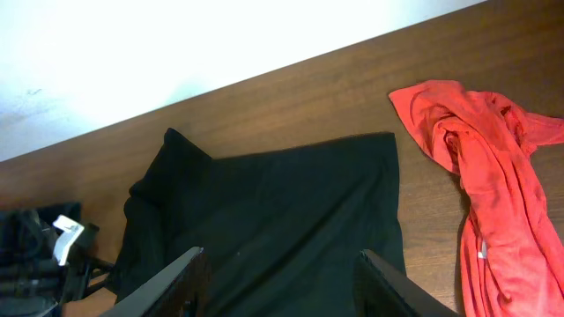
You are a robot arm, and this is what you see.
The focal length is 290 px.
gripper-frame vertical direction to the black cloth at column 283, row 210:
down
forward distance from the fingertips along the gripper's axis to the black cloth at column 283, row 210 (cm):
36
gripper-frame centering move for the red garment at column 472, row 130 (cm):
right 29, down 7
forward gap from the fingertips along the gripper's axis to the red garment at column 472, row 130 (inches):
13
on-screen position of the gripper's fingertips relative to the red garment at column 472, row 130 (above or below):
below
